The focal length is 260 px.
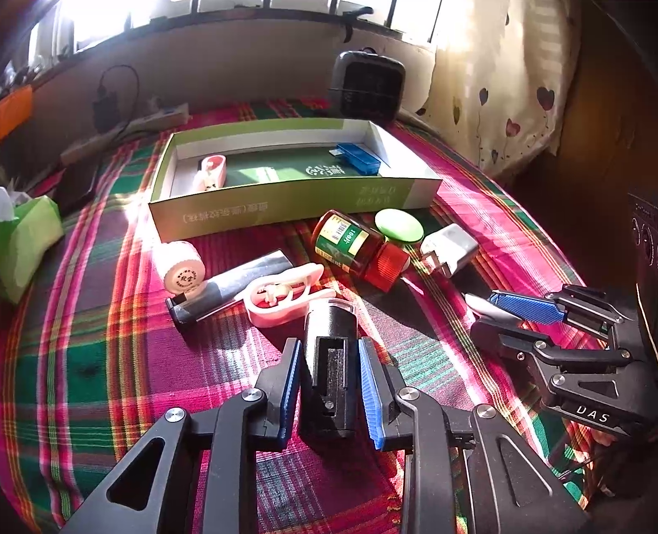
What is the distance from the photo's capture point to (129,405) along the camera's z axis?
0.283 ft

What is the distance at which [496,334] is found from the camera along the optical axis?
12.4cm

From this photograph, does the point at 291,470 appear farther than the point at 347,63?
No

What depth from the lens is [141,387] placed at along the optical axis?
3.73 inches

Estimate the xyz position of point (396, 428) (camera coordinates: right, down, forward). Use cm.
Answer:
(2.0, 4.8, 6.4)

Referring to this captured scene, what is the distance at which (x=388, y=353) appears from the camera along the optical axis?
0.132m

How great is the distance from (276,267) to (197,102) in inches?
18.28

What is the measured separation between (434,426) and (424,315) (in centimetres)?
10.0

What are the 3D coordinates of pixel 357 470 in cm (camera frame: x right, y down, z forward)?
(1.3, 9.2, 8.9)

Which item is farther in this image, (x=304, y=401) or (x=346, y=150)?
(x=346, y=150)

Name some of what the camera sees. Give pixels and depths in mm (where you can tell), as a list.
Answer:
- white tub (182, 271): 123 mm
- blue case (357, 158): 250 mm
- black heater (368, 87): 326 mm
- plaid cloth (99, 350)
- grey bar (232, 287): 133 mm
- green knob (399, 227): 157 mm

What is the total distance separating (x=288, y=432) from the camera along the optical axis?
6.9cm

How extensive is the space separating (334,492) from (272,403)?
0.059 metres

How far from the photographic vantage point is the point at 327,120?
0.273 metres

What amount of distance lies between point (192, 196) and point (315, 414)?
5.43 inches

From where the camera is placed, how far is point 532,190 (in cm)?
56.6

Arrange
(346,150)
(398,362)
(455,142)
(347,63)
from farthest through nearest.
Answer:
(455,142)
(347,63)
(346,150)
(398,362)

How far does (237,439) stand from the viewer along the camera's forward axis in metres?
0.055
